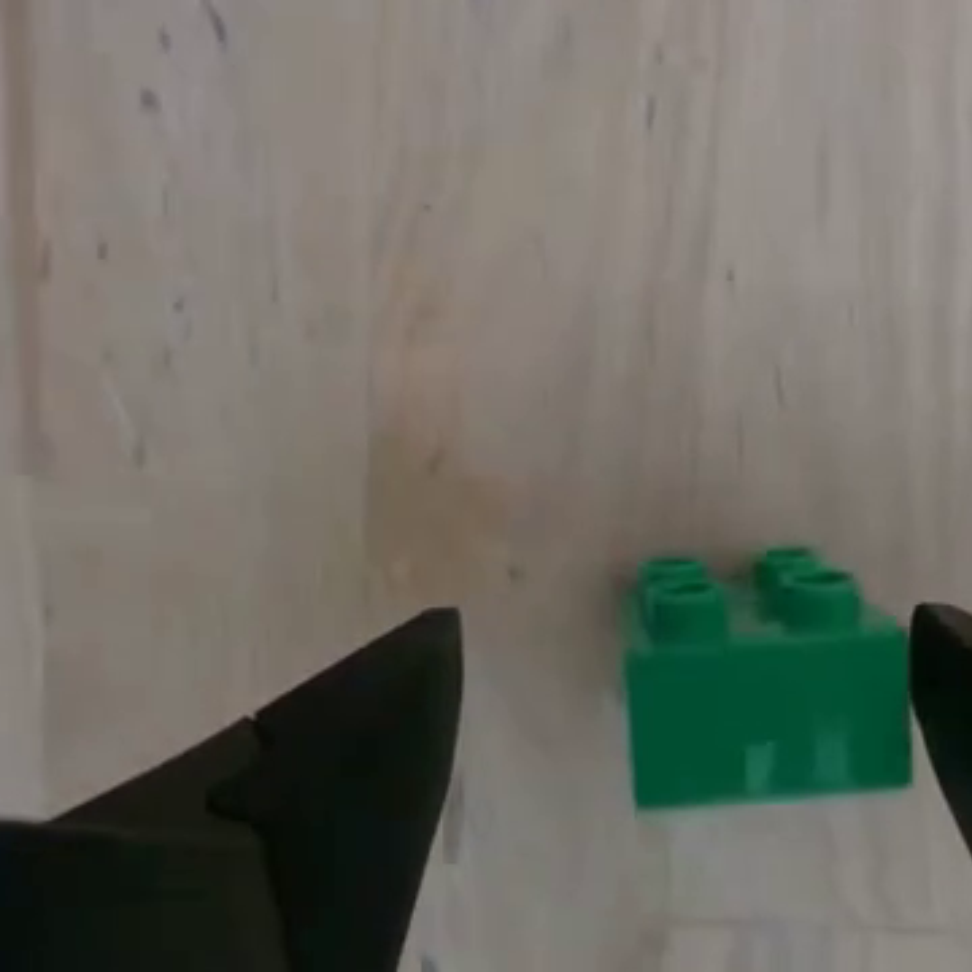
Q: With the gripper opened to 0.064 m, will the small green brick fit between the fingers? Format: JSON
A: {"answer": true}
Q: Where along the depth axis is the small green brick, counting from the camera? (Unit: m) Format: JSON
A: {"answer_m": 0.097}
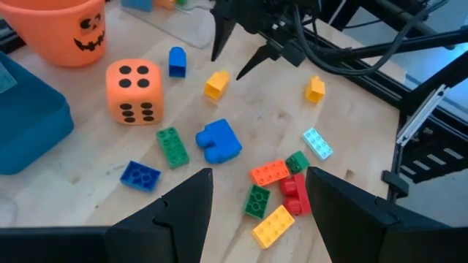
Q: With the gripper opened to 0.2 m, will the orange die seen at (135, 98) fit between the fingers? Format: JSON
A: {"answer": true}
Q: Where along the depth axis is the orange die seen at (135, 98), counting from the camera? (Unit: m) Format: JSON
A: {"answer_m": 0.339}
